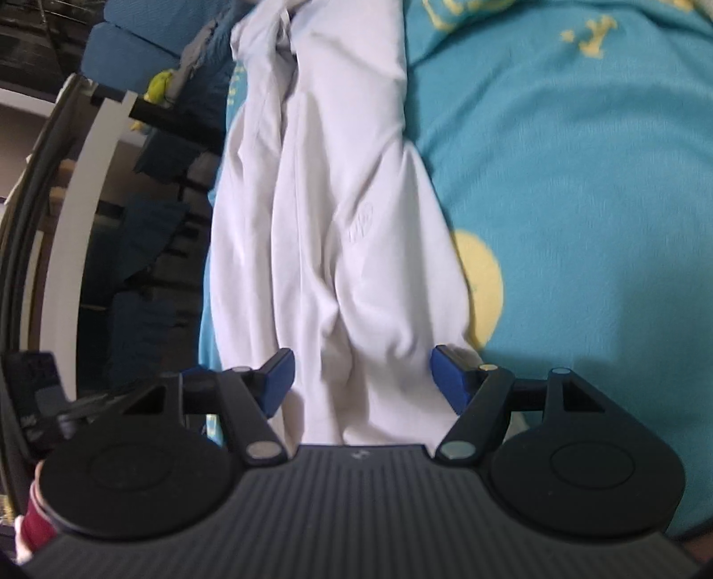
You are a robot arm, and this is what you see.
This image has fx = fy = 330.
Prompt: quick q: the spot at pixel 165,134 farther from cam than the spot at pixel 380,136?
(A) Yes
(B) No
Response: A

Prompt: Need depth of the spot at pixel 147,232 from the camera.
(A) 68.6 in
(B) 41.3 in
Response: B

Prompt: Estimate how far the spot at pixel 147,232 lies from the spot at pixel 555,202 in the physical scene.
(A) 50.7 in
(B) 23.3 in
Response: A

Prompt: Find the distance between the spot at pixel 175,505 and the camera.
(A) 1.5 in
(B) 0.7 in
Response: A

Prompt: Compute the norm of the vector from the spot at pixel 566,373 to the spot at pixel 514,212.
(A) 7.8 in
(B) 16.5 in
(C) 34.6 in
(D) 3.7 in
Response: D

